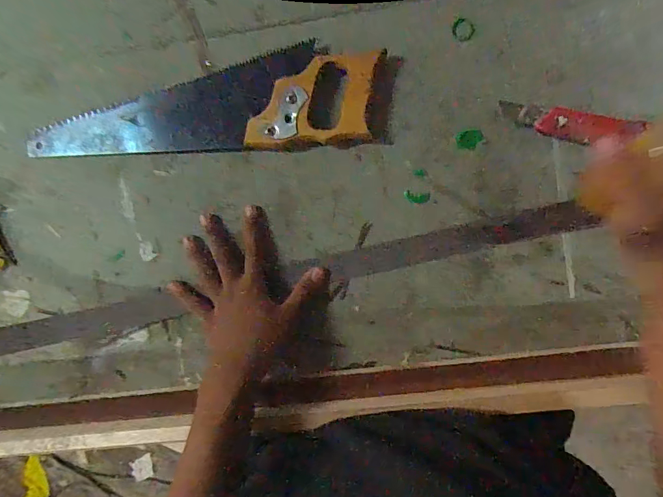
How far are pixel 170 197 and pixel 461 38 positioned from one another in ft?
1.167

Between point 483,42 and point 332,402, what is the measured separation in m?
0.390

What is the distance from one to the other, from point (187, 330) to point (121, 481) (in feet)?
0.557

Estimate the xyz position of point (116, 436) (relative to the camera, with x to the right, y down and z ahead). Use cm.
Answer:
(-22.5, 19.8, 44.9)

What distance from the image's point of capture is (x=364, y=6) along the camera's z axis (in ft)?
1.385

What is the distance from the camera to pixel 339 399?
15.84 inches

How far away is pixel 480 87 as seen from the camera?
40.3cm

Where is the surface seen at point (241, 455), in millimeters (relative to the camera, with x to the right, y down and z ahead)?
(-75, 174, 349)

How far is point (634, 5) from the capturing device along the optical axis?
0.377 m

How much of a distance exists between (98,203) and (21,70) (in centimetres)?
16.9

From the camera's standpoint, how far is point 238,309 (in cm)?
43.4

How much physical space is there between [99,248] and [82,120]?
149mm

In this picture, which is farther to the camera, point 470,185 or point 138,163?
point 138,163

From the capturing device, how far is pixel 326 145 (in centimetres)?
42.8

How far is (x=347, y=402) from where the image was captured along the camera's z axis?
39.9 cm

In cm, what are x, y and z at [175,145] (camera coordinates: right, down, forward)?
(-17.2, -11.5, 46.9)

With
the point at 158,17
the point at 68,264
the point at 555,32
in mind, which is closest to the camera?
the point at 555,32

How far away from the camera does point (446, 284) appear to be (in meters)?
0.419

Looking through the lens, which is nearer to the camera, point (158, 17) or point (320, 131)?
point (320, 131)

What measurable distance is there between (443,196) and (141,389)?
0.397 metres

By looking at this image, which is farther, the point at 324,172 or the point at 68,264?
the point at 68,264

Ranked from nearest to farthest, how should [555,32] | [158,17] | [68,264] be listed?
[555,32], [158,17], [68,264]

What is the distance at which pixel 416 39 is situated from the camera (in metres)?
0.419
